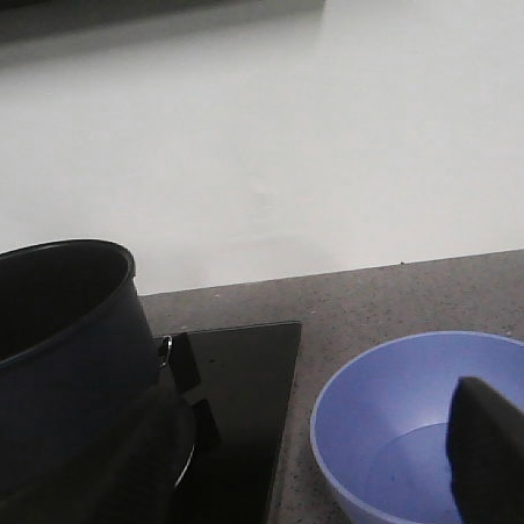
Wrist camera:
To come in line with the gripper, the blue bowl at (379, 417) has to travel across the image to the left.
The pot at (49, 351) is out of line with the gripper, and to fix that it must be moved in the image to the right.
